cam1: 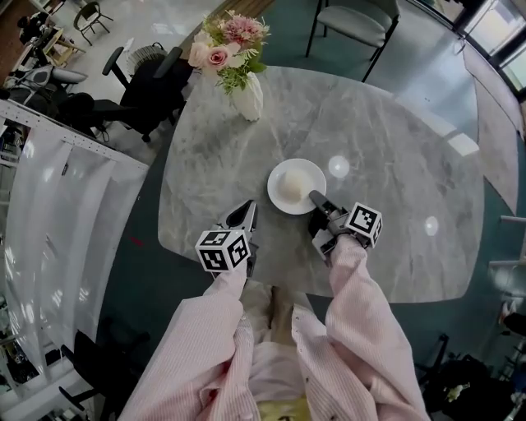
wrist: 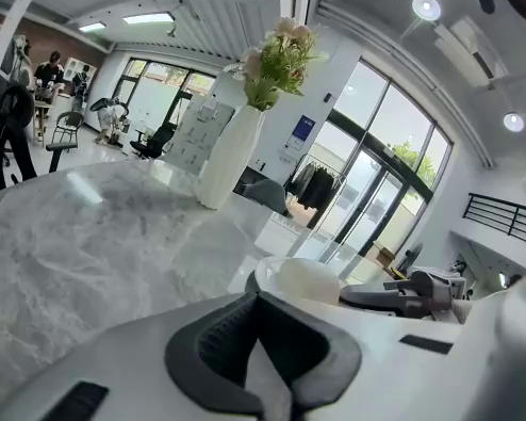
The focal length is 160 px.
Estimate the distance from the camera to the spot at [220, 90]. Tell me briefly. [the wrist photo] Approximately 2.85 m.
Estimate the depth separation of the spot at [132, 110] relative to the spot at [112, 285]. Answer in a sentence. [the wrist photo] It's 3.07 m farther away.
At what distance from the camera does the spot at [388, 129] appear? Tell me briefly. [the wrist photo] Roughly 3.00 m from the viewpoint.
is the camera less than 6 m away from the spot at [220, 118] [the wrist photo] yes
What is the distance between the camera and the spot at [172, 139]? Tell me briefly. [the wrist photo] Approximately 2.71 m.
